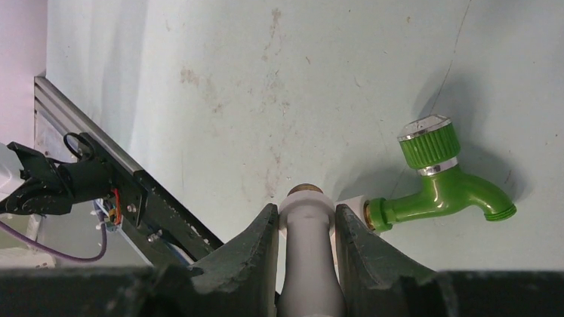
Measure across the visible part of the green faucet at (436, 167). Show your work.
Real size: about 7.2 cm
Opposite edges: (432, 115), (440, 215)
Apparent size = sqrt((440 - 432)^2 + (215 - 115)^2) = 100 px
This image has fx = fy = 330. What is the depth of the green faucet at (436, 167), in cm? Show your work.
Distance = focal length * real size / apparent size = 330 * 7.2 / 100 = 23.8 cm
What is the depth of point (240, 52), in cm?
33.8
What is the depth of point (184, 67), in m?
0.390
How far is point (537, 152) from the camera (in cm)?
21.2
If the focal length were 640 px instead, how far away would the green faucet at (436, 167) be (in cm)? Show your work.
Distance = focal length * real size / apparent size = 640 * 7.2 / 100 = 46.1 cm
